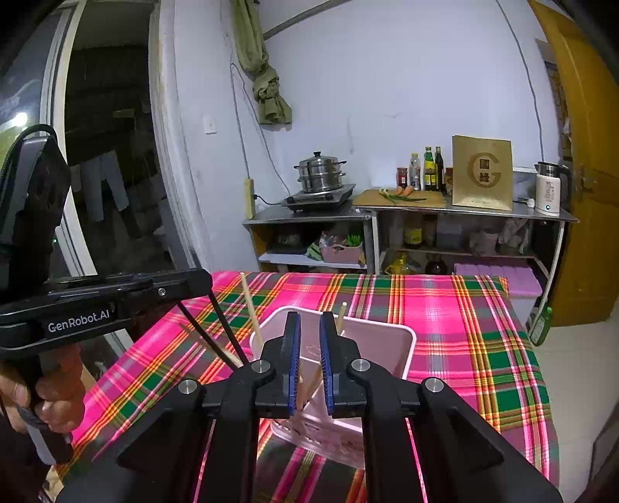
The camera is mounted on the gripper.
closer one? the spot at pixel (x=397, y=252) / the spot at pixel (x=426, y=164)
[1] the spot at pixel (x=426, y=164)
[2] the spot at pixel (x=397, y=252)

[1] the spot at pixel (x=426, y=164)

the spot at pixel (x=394, y=264) further from lens than the spot at pixel (x=368, y=331)
[1] Yes
[2] No

[1] Yes

Distance between the spot at pixel (x=426, y=164) and the spot at pixel (x=290, y=326) please
[1] 1.390 m
[2] 2.522 m

[1] 1.390 m

how far away is the spot at pixel (x=290, y=326) from the camera in this shot
[1] 0.069 m
[2] 0.261 m
[3] 0.108 m
[4] 0.168 m

[3] 0.108 m

Where along the depth axis is the spot at pixel (x=389, y=120), counting from the camera?
[1] 1.178 m
[2] 0.833 m
[3] 0.590 m
[4] 0.417 m

[1] 1.178 m

depth of the spot at pixel (x=155, y=185)
[1] 1.422 m
[2] 0.840 m
[3] 2.409 m

[3] 2.409 m

If you measured straight from the spot at pixel (x=389, y=120) to the spot at pixel (x=397, y=252) with a ruler, what would you get?
[1] 0.816 m
[2] 0.326 m
[3] 0.206 m
[4] 0.516 m

[1] 0.816 m

